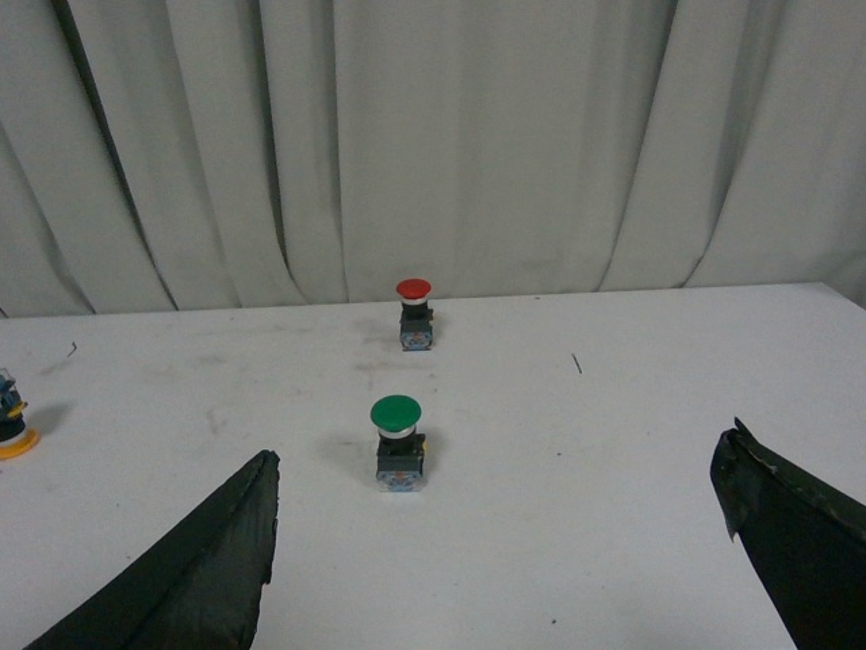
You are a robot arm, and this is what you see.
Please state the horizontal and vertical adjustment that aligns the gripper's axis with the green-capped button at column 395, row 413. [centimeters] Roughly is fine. left: 4 centimeters / down: 18 centimeters
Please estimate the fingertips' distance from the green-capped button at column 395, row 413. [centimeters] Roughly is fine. 30 centimeters
